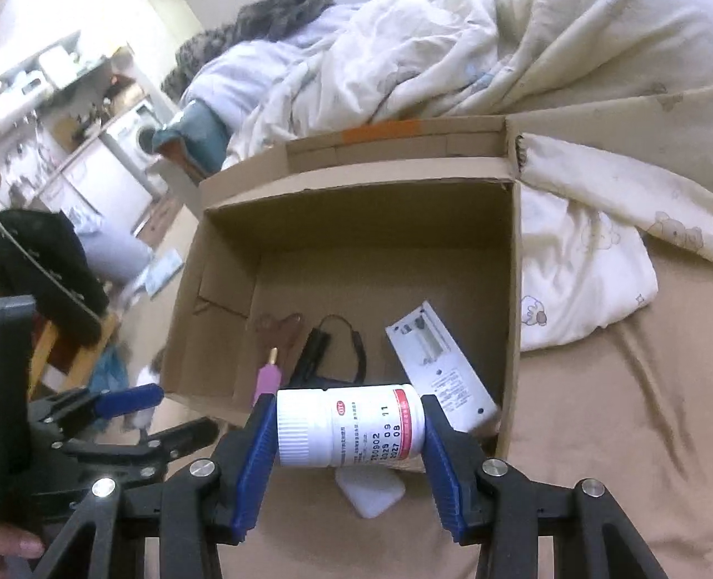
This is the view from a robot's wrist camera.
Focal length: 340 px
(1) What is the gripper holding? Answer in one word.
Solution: Bottle
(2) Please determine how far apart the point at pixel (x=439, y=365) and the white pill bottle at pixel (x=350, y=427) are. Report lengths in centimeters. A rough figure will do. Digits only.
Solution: 15
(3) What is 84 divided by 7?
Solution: 84 divided by 7 is 12.
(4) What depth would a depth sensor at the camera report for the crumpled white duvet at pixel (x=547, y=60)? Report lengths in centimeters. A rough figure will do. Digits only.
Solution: 28
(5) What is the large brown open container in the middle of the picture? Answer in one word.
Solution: Box
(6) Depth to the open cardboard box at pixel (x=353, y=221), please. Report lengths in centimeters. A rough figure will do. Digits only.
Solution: 30
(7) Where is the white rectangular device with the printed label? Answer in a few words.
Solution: Inside the cardboard box
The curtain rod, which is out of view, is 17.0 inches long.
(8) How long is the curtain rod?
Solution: The curtain rod is 17.0 inches long.
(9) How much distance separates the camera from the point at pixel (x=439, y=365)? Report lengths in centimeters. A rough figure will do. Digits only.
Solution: 24
